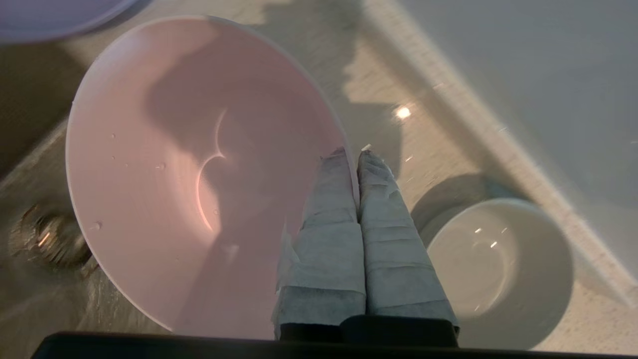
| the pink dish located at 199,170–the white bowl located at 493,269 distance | 25 cm |
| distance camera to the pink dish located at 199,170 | 17 cm |
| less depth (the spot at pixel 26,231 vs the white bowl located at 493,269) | the white bowl located at 493,269 |
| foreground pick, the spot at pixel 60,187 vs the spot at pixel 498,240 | the spot at pixel 498,240 |
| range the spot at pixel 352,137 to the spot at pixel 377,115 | 3 cm |
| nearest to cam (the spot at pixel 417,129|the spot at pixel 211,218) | the spot at pixel 211,218 |
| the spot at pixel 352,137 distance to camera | 26 cm |
